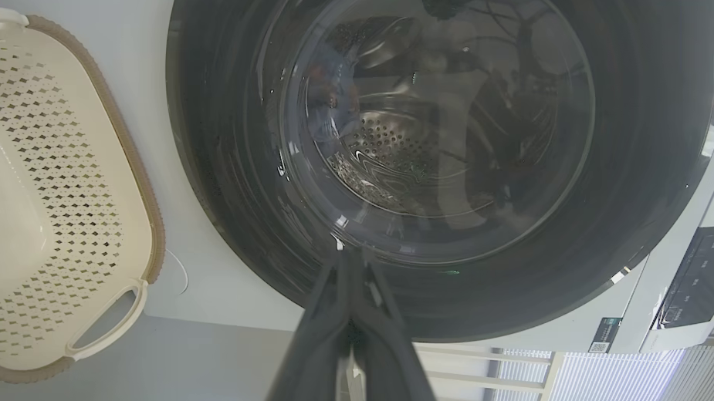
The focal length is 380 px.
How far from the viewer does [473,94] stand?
332 mm

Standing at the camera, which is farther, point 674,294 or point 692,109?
point 674,294

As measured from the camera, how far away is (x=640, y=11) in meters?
0.255

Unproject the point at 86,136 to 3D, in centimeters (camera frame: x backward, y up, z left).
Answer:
(-37.8, 6.6, 27.9)

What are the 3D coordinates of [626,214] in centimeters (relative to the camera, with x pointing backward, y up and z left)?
(-31.8, -1.3, -23.5)

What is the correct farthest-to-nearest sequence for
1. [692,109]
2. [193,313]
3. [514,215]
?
[193,313], [514,215], [692,109]

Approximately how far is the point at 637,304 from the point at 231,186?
443 mm

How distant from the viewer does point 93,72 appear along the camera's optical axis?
34.2cm

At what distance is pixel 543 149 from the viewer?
0.337 meters

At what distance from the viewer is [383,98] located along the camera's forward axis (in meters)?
0.346

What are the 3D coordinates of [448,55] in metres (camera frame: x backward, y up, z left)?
(-0.318, 0.126, -0.080)

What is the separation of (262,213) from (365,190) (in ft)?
0.352

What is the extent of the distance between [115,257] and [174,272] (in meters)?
0.086

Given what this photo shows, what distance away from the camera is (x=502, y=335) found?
39.6cm

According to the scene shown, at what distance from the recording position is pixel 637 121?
0.288 metres

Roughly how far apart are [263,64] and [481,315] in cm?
32.4

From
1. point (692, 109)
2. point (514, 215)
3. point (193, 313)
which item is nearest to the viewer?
point (692, 109)

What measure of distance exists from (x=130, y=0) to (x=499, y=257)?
41.8 centimetres

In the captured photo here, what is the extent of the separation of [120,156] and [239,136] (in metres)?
0.153

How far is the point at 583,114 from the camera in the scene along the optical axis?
12.28 inches

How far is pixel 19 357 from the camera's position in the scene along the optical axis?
0.312 metres

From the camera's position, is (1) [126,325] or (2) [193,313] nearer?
(1) [126,325]
